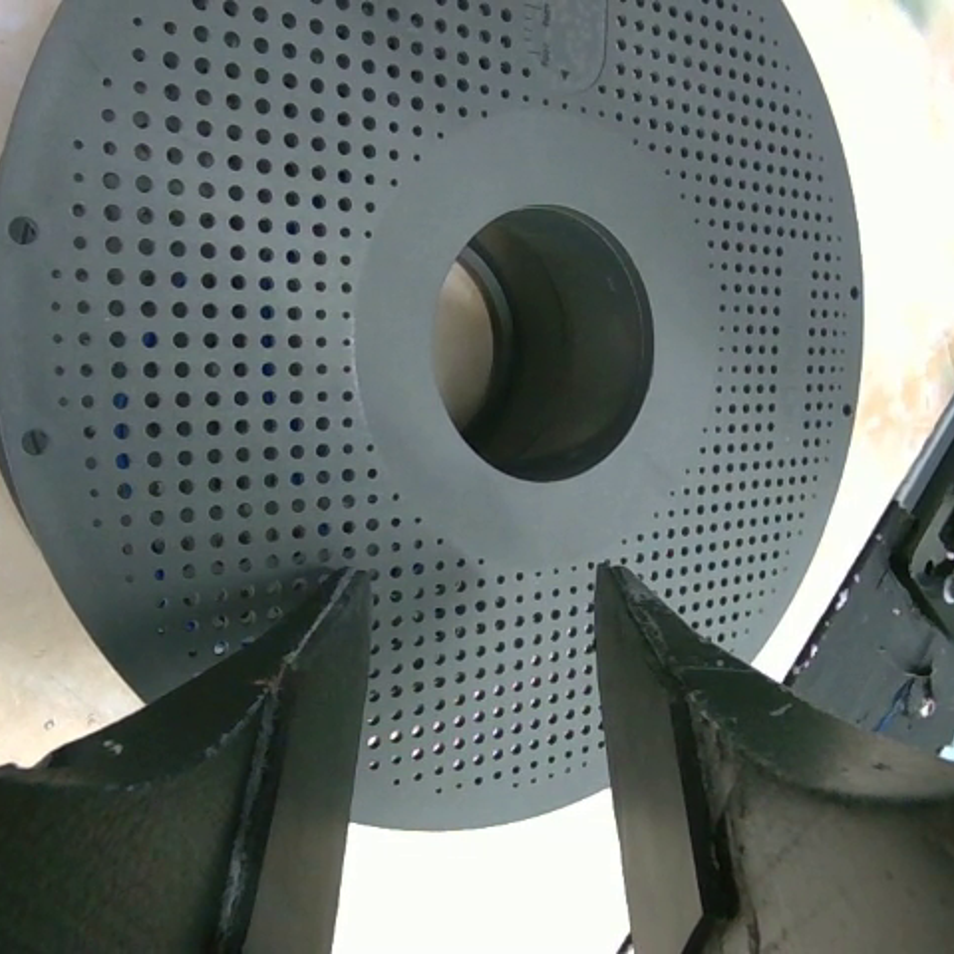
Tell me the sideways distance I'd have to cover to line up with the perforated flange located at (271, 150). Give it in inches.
1.3 in to the left.
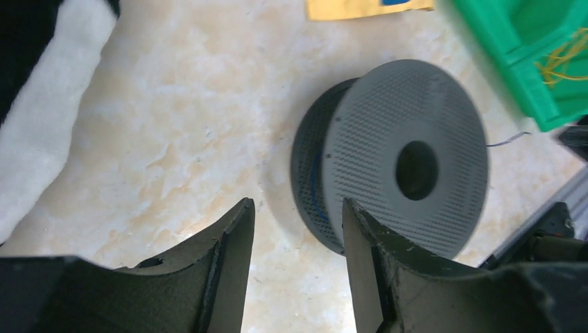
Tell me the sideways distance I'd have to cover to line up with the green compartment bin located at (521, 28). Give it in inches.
11.7 in to the right.
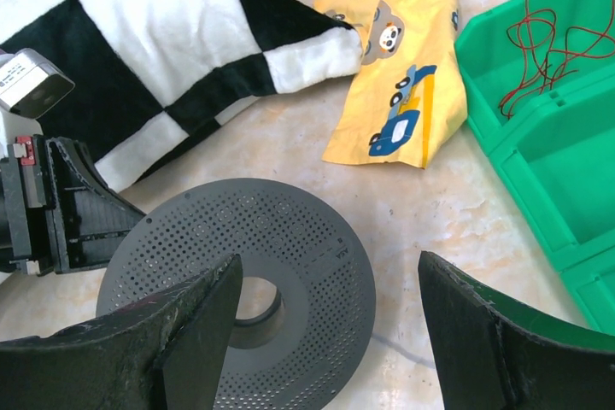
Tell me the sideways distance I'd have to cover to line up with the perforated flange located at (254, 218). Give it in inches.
2.2 in to the left.
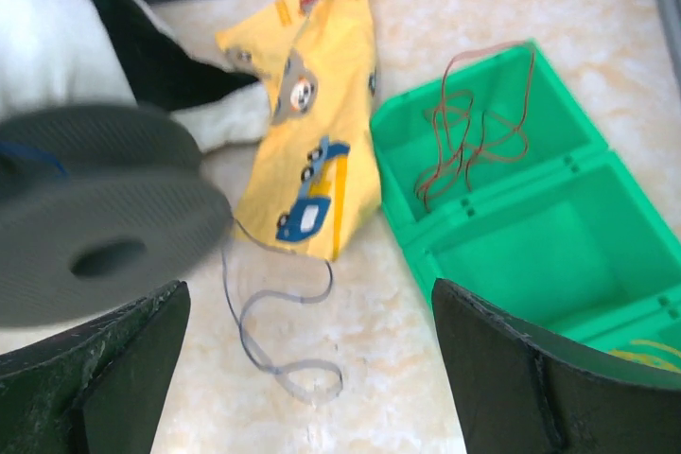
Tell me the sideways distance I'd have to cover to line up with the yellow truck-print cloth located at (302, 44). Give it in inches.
0.6 in to the left.
